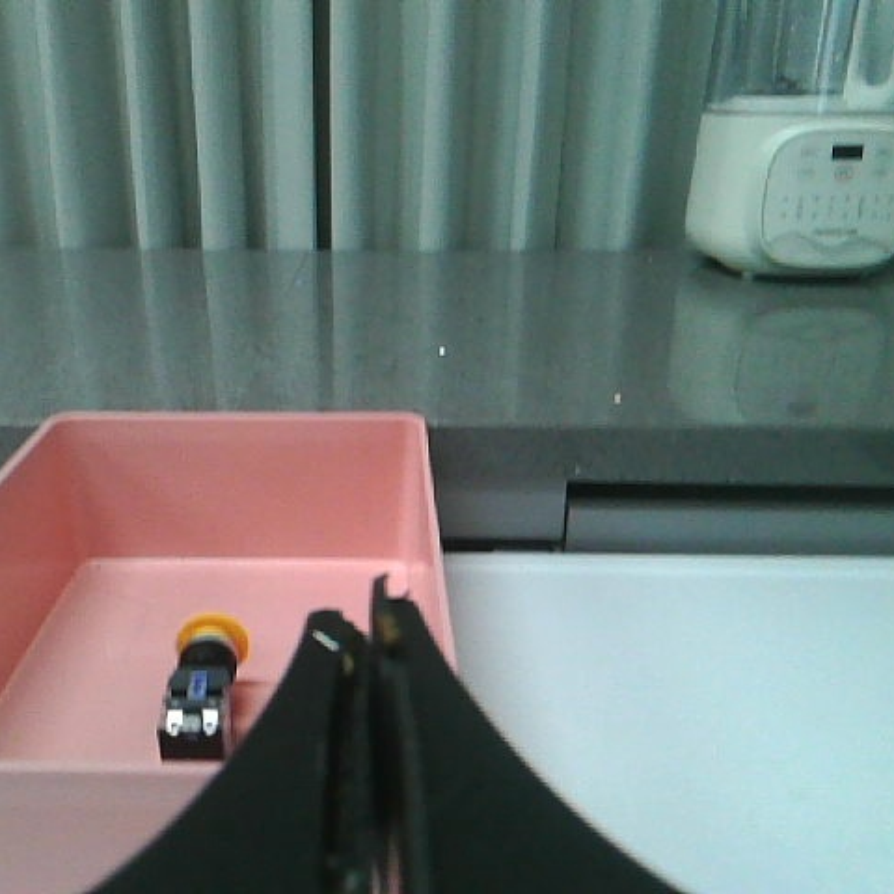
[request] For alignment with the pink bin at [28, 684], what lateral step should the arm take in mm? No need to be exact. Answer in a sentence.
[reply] With respect to the gripper tips, the lateral displacement of the pink bin is 175 millimeters to the left.
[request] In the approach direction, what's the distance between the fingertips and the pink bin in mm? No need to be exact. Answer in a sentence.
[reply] For the fingertips to be even with the pink bin, the arm must advance 311 millimeters.
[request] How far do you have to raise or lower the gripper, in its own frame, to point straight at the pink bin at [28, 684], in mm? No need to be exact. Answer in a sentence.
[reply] For the arm to point straight at the pink bin at [28, 684], its up/down shift in the gripper's own frame is 230 millimeters down.
